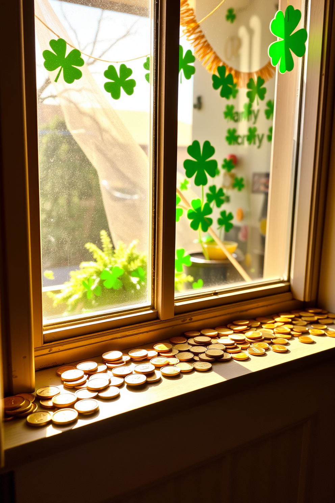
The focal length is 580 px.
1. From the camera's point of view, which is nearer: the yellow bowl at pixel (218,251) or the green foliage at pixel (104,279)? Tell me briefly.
The green foliage, it seems.
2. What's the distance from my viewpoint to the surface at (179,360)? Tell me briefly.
Roughly 1.67 metres.
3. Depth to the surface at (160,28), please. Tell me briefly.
Roughly 1.65 metres.
